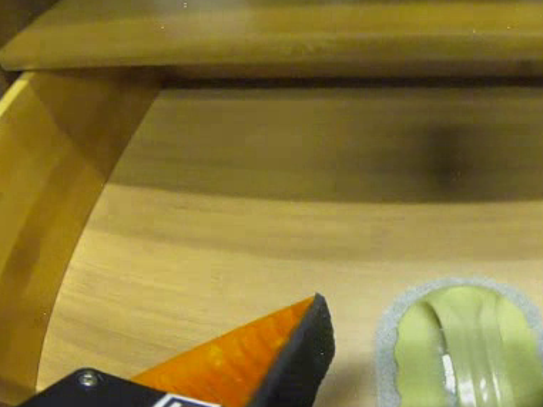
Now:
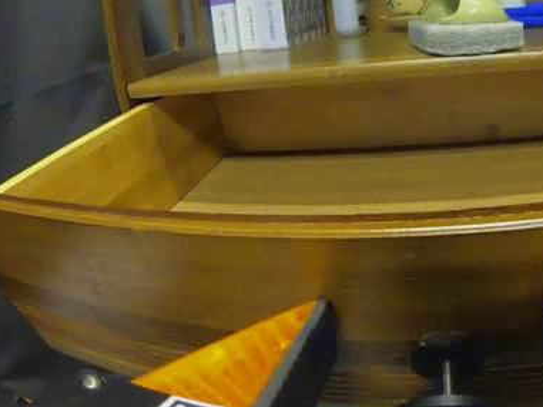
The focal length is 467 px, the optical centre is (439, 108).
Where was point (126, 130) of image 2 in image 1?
[4, 134]
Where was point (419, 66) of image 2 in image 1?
[455, 33]
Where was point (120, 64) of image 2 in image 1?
out of view
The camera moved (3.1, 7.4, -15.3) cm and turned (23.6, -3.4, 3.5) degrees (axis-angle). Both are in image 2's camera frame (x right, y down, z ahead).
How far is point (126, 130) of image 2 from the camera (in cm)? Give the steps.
In image 1: (4, 134)
Lens distortion: too large to triangulate
Depth ≈ 30.1 cm
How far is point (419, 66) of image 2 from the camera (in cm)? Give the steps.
In image 1: (455, 33)
Lens distortion: too large to triangulate
Depth ≈ 32.7 cm
